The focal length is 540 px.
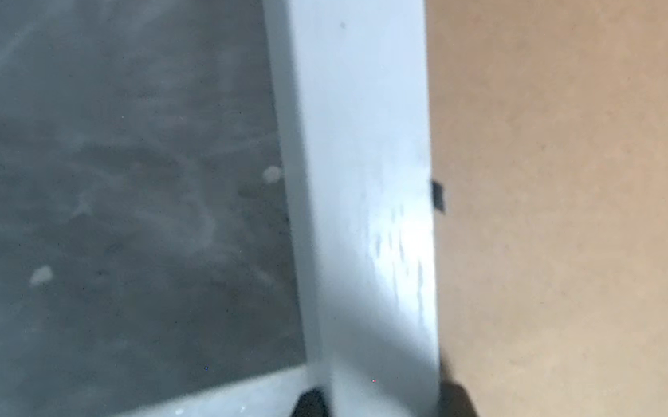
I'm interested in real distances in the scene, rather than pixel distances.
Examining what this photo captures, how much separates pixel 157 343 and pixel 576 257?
77 millimetres

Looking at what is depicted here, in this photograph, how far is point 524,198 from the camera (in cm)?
8.9

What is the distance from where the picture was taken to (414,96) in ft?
0.234

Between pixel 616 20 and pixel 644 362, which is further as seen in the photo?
pixel 644 362

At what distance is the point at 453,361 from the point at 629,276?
0.121 feet

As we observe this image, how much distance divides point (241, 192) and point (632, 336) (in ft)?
0.268

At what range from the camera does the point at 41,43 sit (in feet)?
0.262

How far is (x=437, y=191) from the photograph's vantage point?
83 mm

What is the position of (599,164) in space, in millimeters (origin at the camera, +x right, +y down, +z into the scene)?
(46, -7, 88)

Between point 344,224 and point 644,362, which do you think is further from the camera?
point 644,362

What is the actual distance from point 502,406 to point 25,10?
0.339ft

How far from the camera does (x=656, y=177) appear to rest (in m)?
0.091

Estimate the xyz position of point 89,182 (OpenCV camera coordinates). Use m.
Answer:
(-0.038, -0.005, 0.090)

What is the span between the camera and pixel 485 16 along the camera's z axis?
74mm

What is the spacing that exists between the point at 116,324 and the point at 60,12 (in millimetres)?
50

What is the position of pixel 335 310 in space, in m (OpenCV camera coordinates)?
(0.001, 0.013, 0.080)

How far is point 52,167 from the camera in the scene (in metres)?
0.087

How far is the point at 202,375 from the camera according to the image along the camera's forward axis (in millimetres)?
109

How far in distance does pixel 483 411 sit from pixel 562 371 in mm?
17

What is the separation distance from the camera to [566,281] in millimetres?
98
